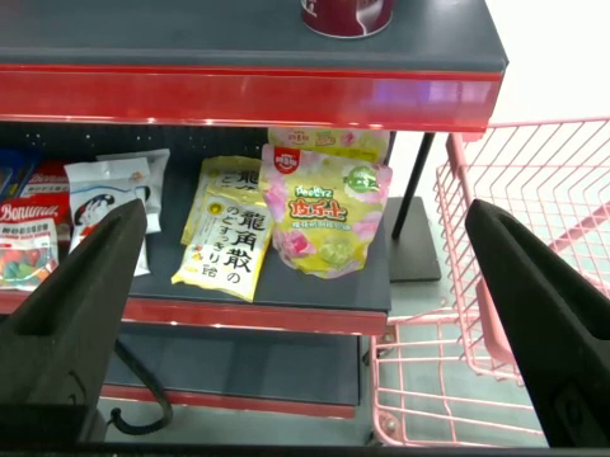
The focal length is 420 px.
est. distance pixel (303, 206) to pixel (487, 403) (cm): 74.3
estimated depth of pixel (317, 113) (cm): 29.2
pixel (487, 403) distance from lens (cm): 100.0
excess range of pixel (303, 206) relative to pixel (432, 117) (cm): 27.2
real distance pixel (468, 62) to pixel (214, 146) (cm): 55.3
camera depth of pixel (468, 62) (cm): 27.8
pixel (250, 326) camera distance (cm): 65.0
measured depth of pixel (214, 146) (cm): 75.7
